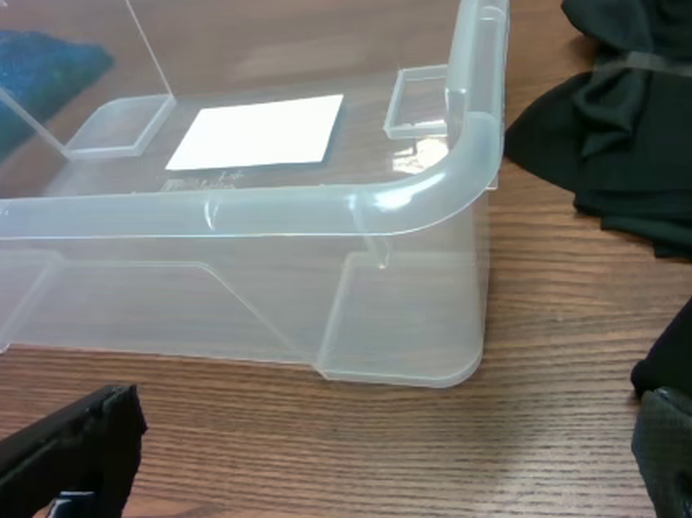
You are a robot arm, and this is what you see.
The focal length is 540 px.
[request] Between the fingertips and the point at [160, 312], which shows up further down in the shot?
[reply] The fingertips.
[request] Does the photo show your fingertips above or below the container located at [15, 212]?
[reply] Below.
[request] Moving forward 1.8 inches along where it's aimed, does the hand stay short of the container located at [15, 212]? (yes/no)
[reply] Yes.
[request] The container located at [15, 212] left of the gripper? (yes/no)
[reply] Yes.
